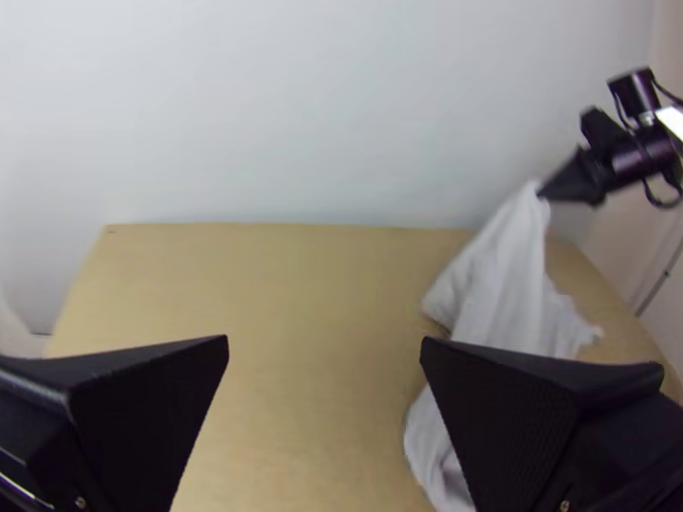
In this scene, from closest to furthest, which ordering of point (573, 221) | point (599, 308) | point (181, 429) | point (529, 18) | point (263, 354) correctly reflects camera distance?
point (181, 429) < point (263, 354) < point (529, 18) < point (599, 308) < point (573, 221)

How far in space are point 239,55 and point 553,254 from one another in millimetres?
850

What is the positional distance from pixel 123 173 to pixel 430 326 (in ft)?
1.895

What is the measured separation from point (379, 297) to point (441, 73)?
16.62 inches

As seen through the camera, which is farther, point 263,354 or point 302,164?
point 302,164

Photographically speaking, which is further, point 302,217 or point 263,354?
point 302,217

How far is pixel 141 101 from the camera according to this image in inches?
16.48

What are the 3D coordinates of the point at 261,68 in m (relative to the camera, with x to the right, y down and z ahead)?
(-0.123, -0.298, 0.448)

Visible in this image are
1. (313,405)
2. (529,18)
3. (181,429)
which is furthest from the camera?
(529,18)

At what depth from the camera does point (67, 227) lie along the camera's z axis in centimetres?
49.5

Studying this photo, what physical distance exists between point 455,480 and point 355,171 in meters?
0.530

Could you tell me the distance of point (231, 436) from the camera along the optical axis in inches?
11.32

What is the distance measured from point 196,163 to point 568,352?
28.56 inches

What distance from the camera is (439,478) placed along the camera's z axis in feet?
0.913

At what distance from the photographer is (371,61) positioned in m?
0.483

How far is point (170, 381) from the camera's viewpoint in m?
0.066

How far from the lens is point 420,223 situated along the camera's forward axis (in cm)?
72.6

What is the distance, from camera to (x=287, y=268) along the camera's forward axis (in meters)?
0.516

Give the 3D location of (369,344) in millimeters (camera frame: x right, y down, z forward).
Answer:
(38, 117, 423)

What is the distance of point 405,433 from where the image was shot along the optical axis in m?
0.324

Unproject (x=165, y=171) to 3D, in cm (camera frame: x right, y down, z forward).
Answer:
(-30.7, -15.1, 50.5)

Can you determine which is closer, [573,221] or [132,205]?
[132,205]

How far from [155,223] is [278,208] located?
0.242m
